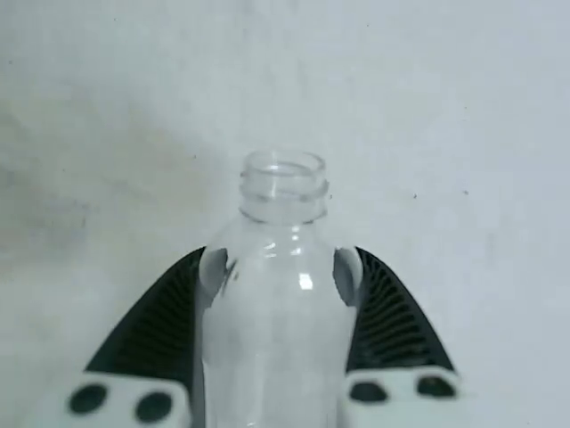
Depth estimate for the spot at pixel (557,61), please.
Answer:
20.4 cm
whether the spot at pixel (93,178) is farther from the viewer than the spot at pixel (492,218)
Answer:
no
Find the distance between the spot at pixel (314,191) and the camera.
Answer:
18.3 cm
Estimate the distance between the camera and the spot at pixel (70,292).
Answer:
17.4 cm
Say whether the spot at pixel (207,206) sits closer to the lens than the spot at pixel (382,316) does.
Answer:
no
How far are the spot at pixel (557,61) and the spot at pixel (93,178) from each other?
Answer:
23.1 cm
